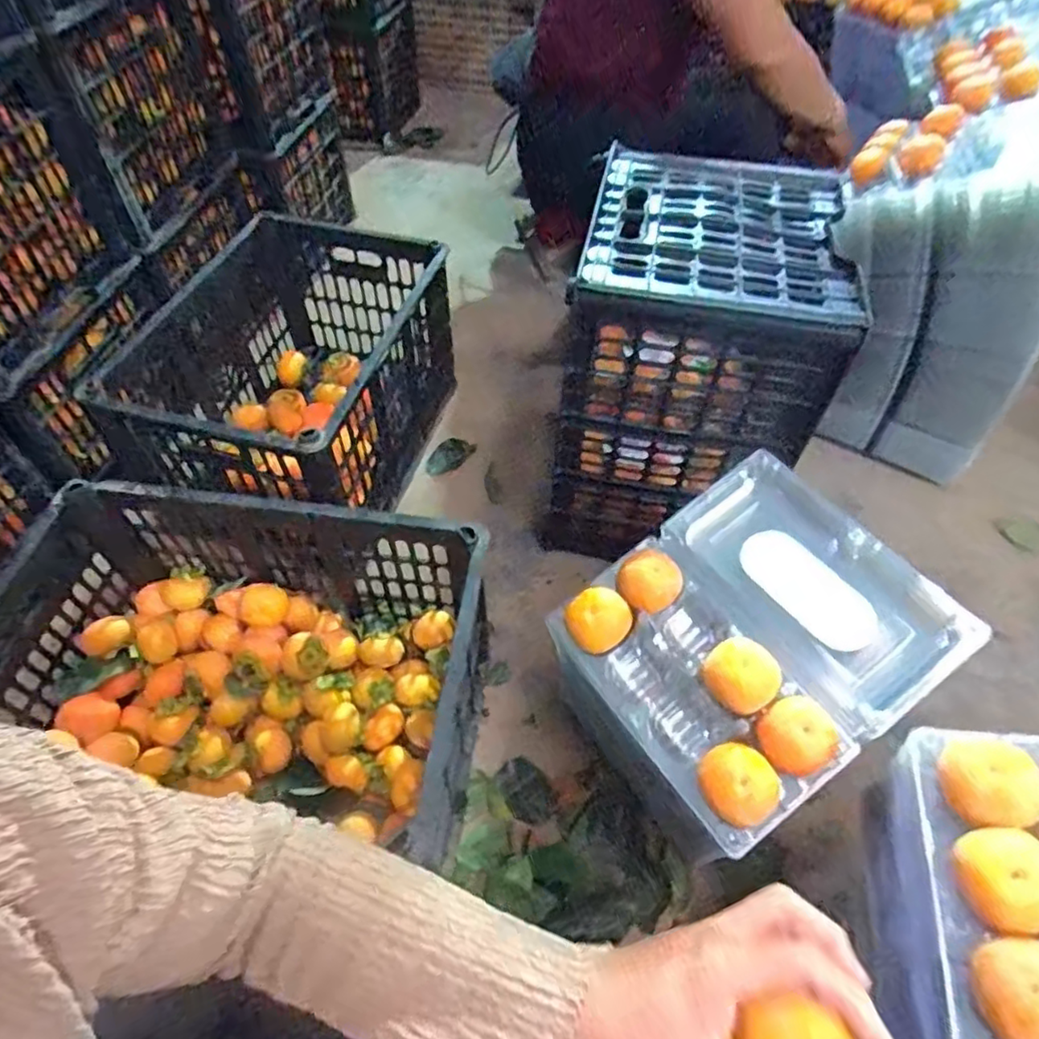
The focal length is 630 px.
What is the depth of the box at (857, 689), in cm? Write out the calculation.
Opposite edges: (613, 767), (875, 536)
Physical size ≈ 33.2 cm
Size in pixels = √((875 − 613)² + (767 − 536)²) = 349 px
Distance from the camera = focal length × physical size / size in pixels = 630 × 33.2 / 349 = 59.9 cm
